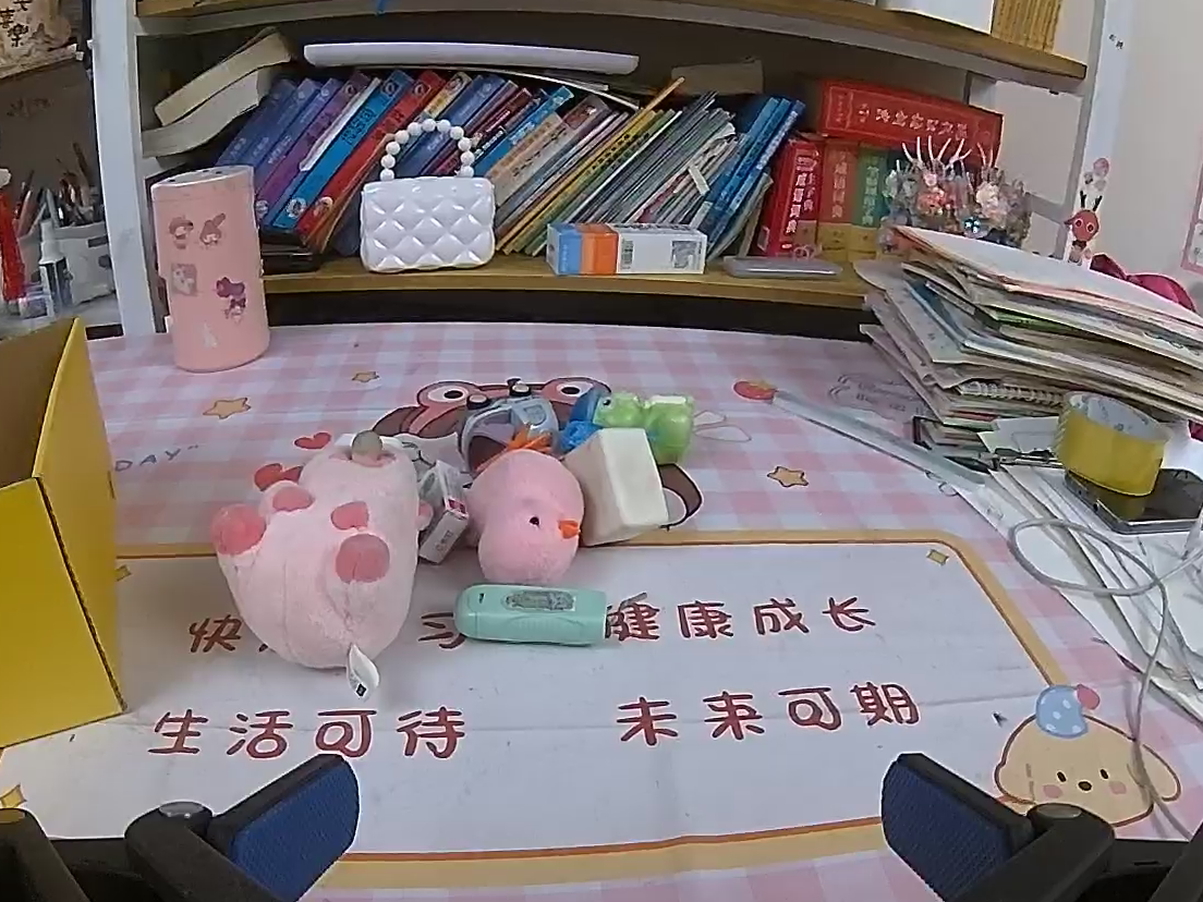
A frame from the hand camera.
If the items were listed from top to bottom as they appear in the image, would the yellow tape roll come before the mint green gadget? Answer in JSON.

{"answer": "yes"}

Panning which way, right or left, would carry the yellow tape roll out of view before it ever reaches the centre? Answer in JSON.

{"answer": "left"}

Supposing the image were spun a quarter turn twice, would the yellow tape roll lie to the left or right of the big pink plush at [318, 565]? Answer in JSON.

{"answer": "left"}

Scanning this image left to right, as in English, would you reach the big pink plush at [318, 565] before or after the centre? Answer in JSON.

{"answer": "before"}

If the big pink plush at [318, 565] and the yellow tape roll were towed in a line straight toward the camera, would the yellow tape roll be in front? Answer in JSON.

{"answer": "no"}

